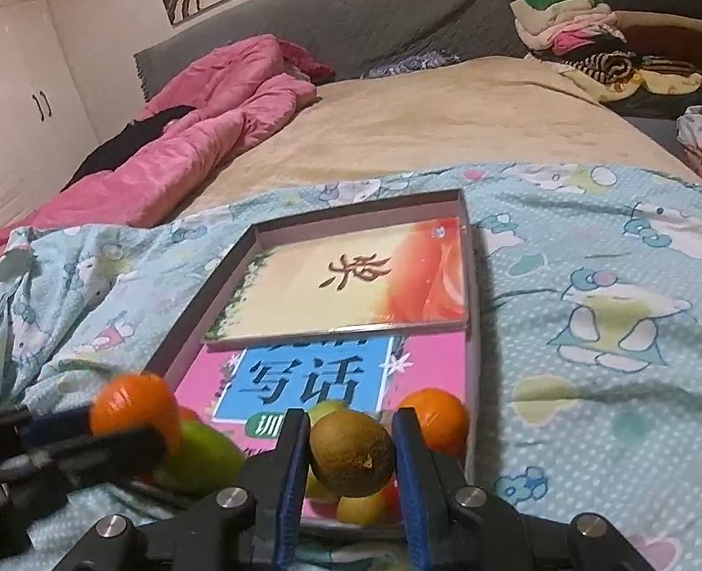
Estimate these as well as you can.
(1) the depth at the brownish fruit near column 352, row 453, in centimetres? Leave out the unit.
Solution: 10
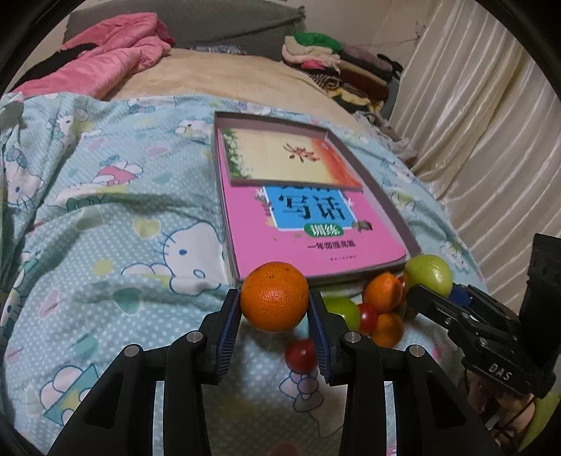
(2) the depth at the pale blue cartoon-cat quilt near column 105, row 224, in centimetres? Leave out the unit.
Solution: 16
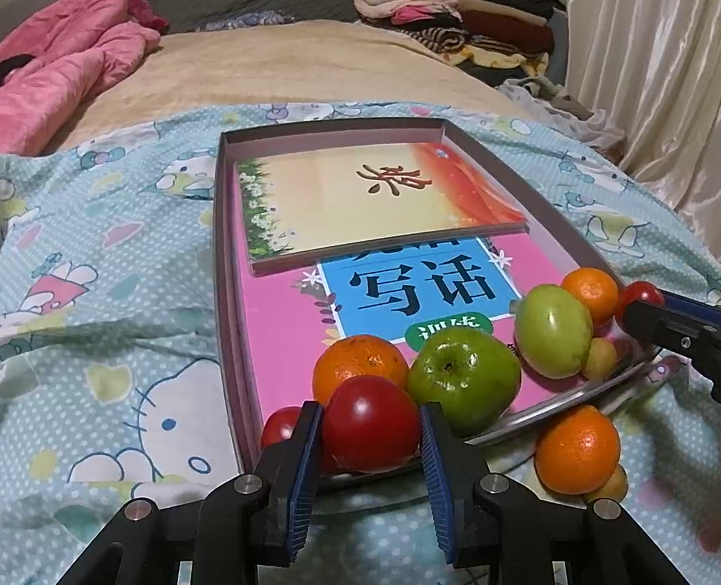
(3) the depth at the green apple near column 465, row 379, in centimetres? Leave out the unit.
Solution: 12
